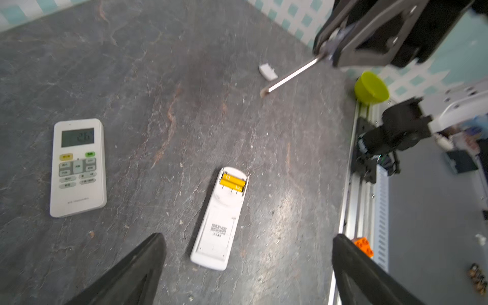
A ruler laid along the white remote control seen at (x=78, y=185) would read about 13.1 centimetres.
